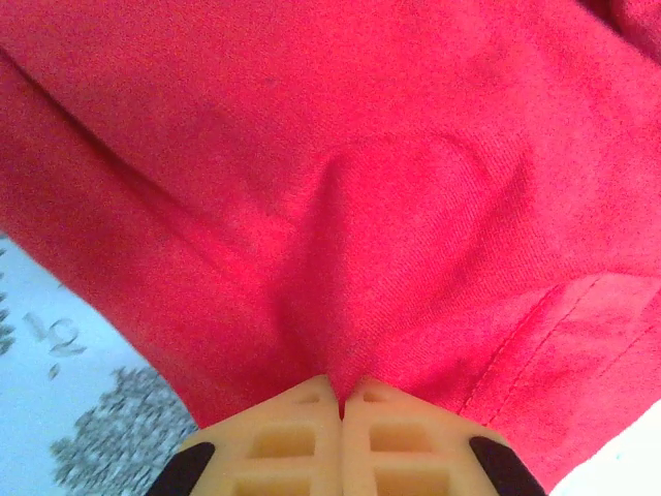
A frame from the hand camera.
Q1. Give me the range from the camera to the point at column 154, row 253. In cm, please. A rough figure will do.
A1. 9 centimetres

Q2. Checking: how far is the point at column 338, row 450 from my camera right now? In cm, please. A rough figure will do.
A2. 6 centimetres

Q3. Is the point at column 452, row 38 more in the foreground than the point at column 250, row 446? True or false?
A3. false

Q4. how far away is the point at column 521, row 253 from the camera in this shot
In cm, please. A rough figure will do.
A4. 9 centimetres

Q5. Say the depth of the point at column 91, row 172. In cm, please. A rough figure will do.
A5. 9 centimetres

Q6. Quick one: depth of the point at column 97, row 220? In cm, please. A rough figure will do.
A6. 9 centimetres

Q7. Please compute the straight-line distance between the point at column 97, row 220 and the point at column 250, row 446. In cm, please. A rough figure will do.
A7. 6 centimetres

